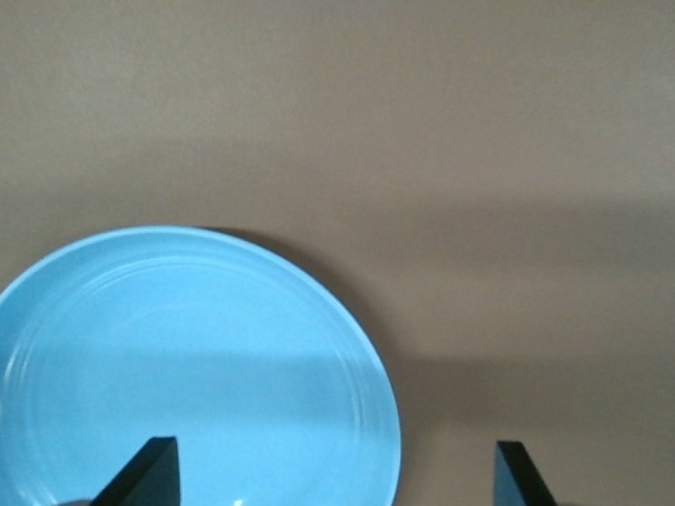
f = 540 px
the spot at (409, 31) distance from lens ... 22.7 cm.
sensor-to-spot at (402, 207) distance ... 24.0 cm.
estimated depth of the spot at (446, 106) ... 23.1 cm.
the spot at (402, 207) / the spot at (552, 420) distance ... 12.6 cm.
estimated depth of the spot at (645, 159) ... 22.7 cm.
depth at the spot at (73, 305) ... 25.1 cm.
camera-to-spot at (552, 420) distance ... 25.1 cm.
